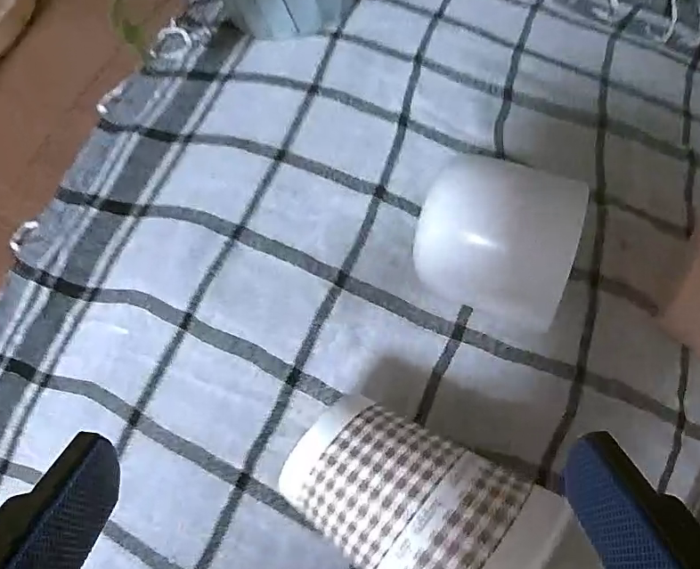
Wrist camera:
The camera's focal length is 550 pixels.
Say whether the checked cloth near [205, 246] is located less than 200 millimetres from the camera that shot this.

nope

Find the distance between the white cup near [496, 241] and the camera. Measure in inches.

The white cup near [496, 241] sits about 8.2 inches away.

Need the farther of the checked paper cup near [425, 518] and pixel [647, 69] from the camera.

Looks like pixel [647, 69].

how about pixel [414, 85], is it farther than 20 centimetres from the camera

yep

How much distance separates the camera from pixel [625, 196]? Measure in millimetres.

Around 278 millimetres.

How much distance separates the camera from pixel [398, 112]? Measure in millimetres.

The camera is 309 millimetres from pixel [398, 112].

